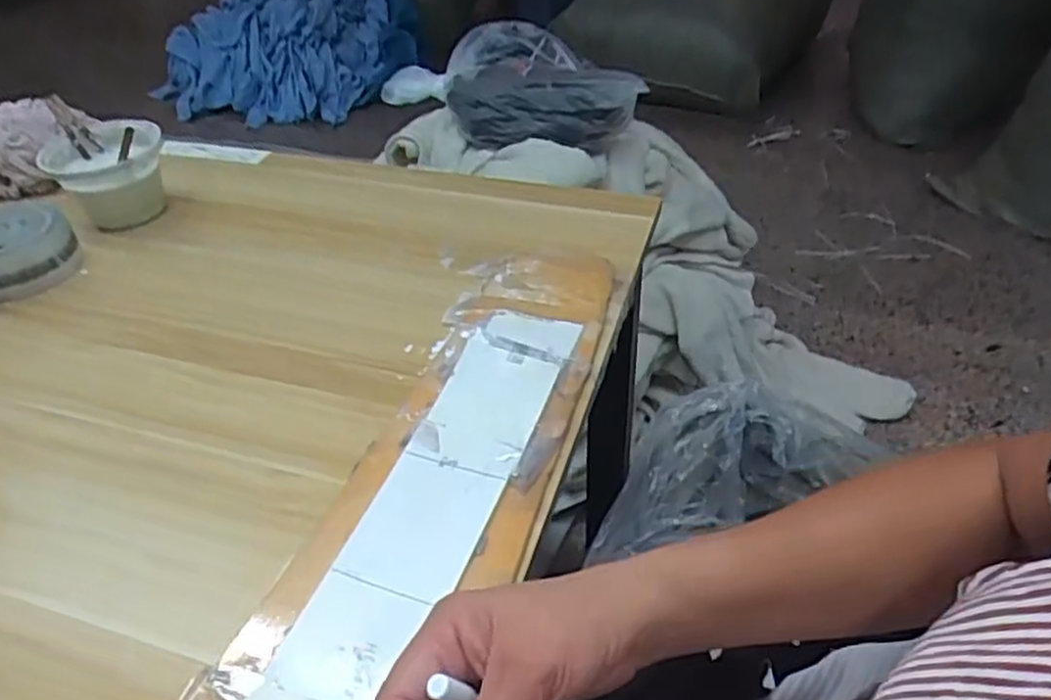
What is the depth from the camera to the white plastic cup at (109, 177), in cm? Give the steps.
Edges: (37, 165), (160, 165)
Physical size across the view ~ 11.9 cm
Size in pixels = 160 - 37 = 123 px
Focal length ~ 760 px
Depth = focal length * physical size / size in pixels = 760 * 11.9 / 123 = 73.5 cm
